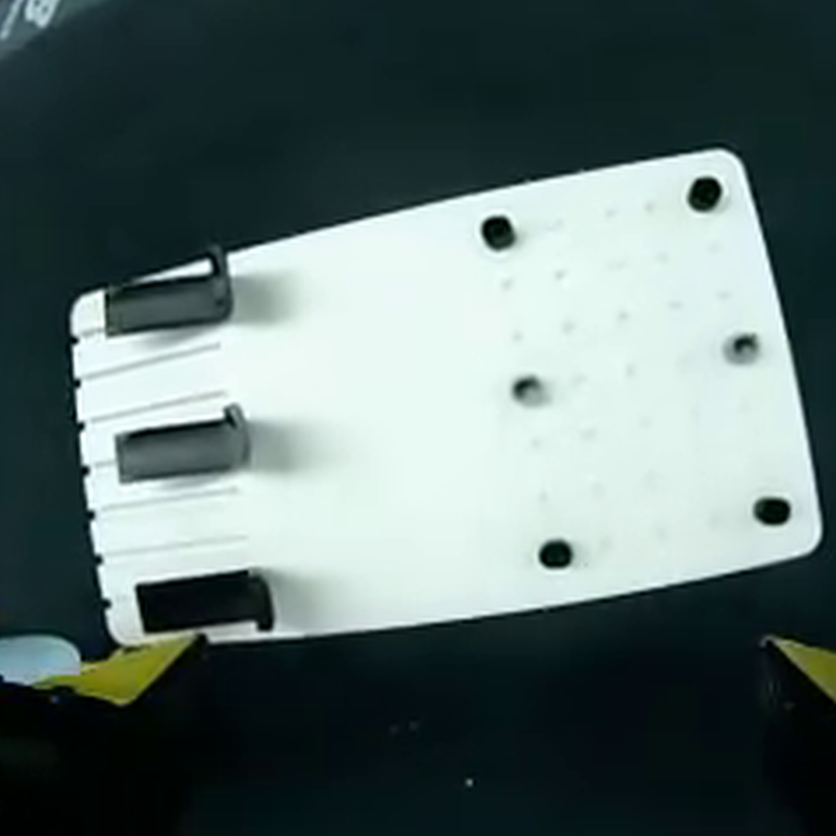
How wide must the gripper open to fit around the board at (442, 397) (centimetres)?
Something like 15.8 cm.
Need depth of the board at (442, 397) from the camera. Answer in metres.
The board at (442, 397) sits about 0.276 m away.
